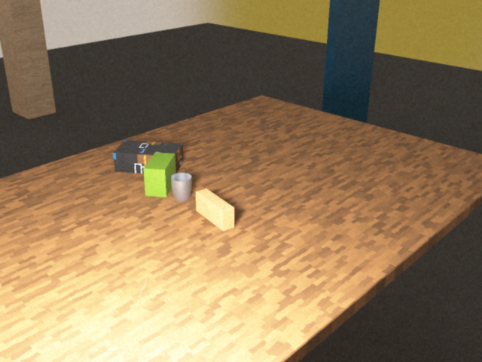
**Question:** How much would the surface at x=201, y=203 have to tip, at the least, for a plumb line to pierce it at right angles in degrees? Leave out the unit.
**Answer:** 90

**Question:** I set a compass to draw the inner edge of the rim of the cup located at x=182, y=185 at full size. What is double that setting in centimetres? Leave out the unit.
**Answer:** 4

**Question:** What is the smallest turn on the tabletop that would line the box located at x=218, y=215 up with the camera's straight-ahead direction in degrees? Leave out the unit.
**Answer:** 36

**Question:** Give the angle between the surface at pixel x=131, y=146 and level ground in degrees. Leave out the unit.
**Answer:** 0

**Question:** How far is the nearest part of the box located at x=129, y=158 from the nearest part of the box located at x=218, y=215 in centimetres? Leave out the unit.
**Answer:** 19

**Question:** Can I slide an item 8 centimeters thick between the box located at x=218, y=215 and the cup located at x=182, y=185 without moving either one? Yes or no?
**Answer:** no

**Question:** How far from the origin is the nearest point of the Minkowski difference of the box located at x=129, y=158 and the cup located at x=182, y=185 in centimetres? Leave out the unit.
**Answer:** 10

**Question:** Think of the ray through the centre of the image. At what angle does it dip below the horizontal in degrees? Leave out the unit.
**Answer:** 25

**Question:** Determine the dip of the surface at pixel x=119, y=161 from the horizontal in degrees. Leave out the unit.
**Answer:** 90

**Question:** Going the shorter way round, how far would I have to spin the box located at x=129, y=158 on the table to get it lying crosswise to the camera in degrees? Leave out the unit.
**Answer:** 8

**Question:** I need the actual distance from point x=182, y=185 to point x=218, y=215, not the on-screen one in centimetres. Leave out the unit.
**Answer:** 14

